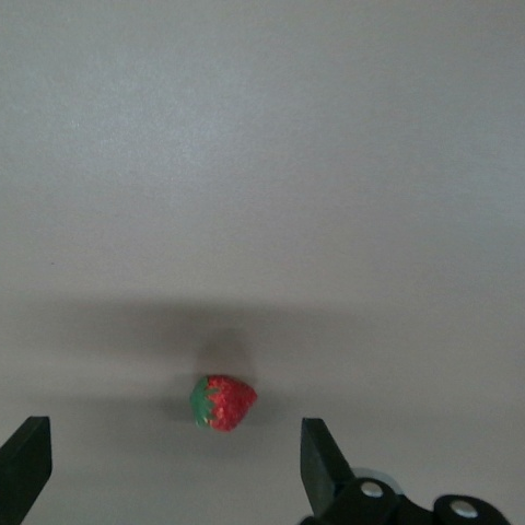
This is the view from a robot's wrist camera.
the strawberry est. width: 31 mm.
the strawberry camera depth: 229 mm.
